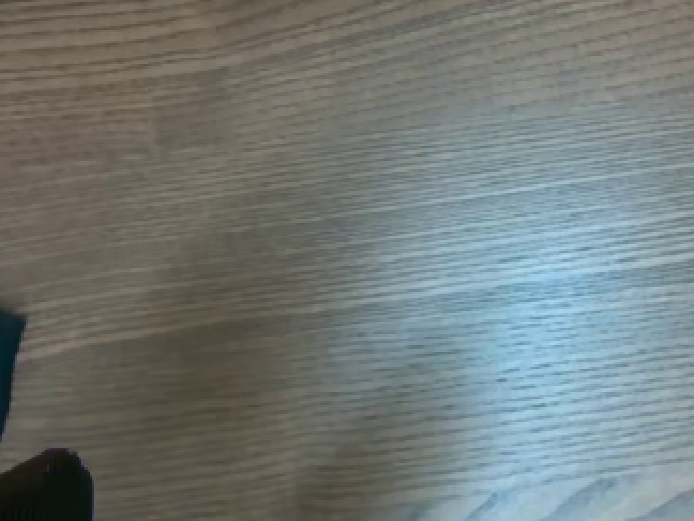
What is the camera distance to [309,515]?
30.9cm

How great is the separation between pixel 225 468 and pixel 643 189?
0.229 metres

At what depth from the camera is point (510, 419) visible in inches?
12.09

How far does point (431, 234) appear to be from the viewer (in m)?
0.320

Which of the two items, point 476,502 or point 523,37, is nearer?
point 476,502

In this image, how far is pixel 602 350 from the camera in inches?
12.12

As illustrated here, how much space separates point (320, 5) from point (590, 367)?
214 millimetres

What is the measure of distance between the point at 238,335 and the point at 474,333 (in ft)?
0.348

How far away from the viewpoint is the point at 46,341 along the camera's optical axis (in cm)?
32.6

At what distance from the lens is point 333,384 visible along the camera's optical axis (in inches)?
12.39

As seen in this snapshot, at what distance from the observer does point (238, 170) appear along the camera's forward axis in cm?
33.0

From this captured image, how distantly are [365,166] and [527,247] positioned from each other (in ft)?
0.278

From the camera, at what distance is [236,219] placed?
1.074 feet

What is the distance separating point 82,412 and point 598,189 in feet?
0.834

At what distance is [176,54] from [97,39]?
0.039 meters

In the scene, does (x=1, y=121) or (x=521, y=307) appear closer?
(x=521, y=307)

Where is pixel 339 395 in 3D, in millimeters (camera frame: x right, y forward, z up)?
(-3, 314, -60)

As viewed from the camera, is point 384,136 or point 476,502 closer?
point 476,502

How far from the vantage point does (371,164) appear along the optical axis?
1.070 feet

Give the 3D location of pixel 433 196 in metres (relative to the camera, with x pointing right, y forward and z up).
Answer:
(0.041, 0.322, 0.030)

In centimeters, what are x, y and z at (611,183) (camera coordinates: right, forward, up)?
(12.5, 31.7, 3.6)
